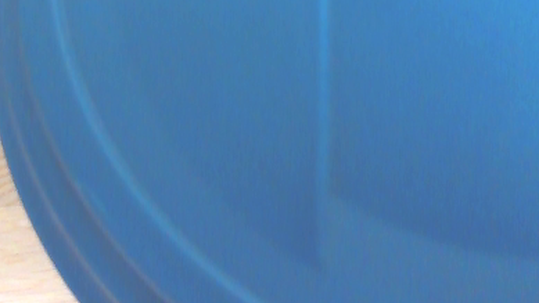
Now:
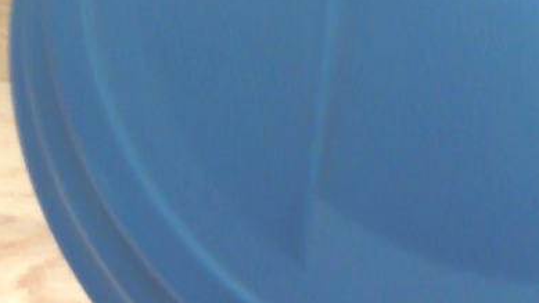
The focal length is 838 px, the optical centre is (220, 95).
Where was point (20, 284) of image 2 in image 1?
out of view
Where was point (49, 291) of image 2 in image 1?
out of view
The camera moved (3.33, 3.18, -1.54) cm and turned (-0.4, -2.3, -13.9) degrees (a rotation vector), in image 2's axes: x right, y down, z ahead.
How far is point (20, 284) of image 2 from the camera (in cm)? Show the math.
Same point in image 1: out of view, so can't triangulate
Depth by eye ≈ 32.6 cm
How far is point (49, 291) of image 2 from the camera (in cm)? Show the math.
Same point in image 1: out of view, so can't triangulate
Depth by eye ≈ 32.6 cm
